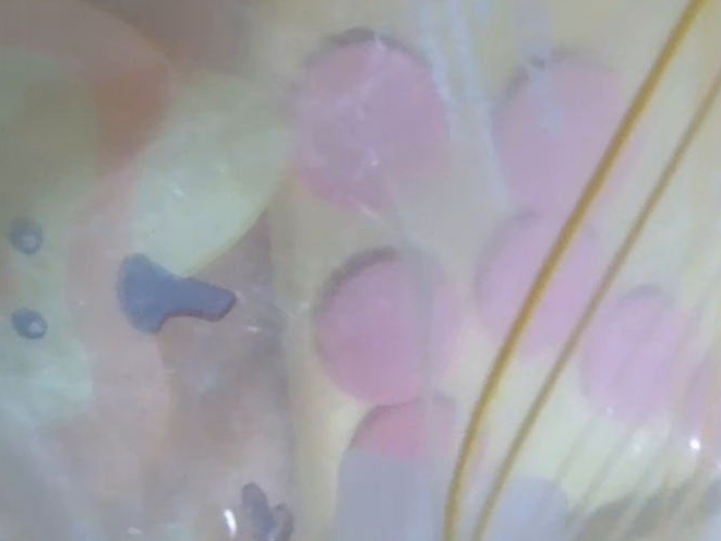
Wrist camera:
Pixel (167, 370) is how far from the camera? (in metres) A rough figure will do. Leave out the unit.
0.19
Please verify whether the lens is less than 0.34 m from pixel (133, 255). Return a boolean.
True
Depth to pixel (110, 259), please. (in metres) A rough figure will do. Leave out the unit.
0.18
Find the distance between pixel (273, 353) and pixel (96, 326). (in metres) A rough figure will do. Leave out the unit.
0.04
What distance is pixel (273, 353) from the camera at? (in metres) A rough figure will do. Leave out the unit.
0.20
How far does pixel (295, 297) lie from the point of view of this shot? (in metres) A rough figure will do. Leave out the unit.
0.20
